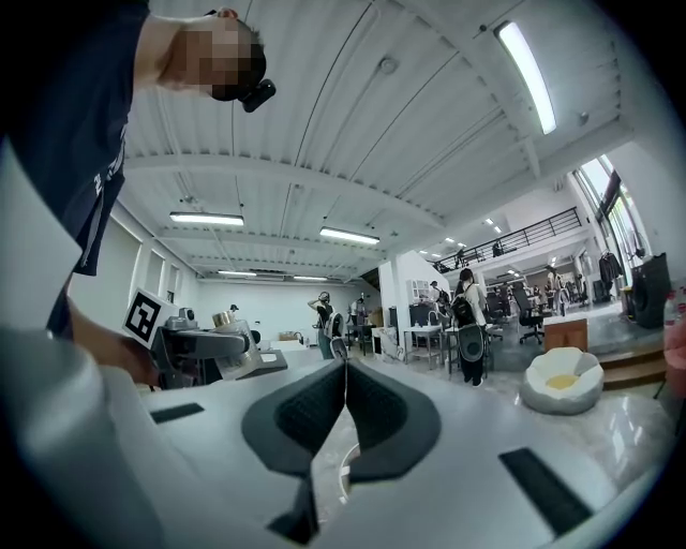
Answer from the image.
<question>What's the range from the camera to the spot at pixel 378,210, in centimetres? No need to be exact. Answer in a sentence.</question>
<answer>The distance from the camera to the spot at pixel 378,210 is 269 cm.</answer>
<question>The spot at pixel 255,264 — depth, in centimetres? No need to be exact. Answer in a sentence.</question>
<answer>The spot at pixel 255,264 lies at roughly 453 cm from the camera.</answer>
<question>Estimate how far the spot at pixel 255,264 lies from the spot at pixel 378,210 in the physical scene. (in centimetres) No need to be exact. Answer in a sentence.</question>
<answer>Measured in 3D, the distance from the spot at pixel 378,210 to the spot at pixel 255,264 is 386 cm.</answer>
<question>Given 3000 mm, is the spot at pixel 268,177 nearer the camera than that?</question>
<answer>yes</answer>
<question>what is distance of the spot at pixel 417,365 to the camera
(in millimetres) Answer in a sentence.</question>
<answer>Seen from the camera, the spot at pixel 417,365 lies at a depth of 3017 mm.</answer>
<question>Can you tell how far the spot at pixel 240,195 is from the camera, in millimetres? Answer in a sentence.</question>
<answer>The range from the camera to the spot at pixel 240,195 is 2008 mm.</answer>
